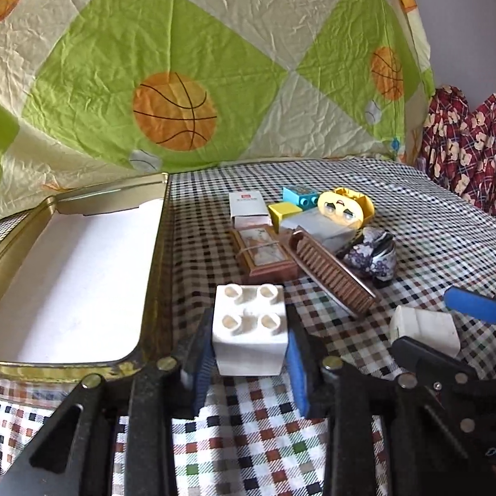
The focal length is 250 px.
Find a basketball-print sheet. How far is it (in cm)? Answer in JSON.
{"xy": [74, 78], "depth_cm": 28.3}
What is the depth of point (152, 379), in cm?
6.7
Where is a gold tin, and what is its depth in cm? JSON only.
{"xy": [124, 190], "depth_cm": 31.4}
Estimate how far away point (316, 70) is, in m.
0.433
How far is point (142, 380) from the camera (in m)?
0.066
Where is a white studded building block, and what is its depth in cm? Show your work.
Pixel: (250, 333)
Opposite edges: (212, 329), (287, 329)
Apparent span = 287 − 212 = 75 px
True span ≈ 3.0 cm
Depth = focal length × true span ÷ apparent span = 250 × 3.0 ÷ 75 = 10.0 cm
